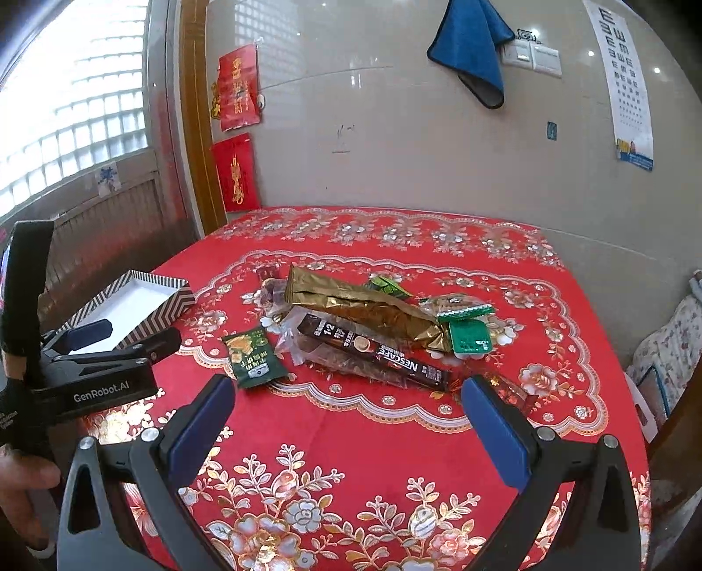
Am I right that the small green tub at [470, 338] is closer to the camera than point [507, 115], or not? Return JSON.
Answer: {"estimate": true}
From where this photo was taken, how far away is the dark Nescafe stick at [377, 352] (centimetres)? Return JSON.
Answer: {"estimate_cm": 23.1}
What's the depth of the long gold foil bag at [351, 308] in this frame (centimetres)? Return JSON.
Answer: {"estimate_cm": 22.0}
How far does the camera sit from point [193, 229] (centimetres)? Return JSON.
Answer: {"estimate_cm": 80.6}
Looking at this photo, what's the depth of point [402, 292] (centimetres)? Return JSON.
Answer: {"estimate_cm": 32.9}
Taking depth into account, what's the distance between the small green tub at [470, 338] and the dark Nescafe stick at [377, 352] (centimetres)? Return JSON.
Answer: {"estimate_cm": 10.1}
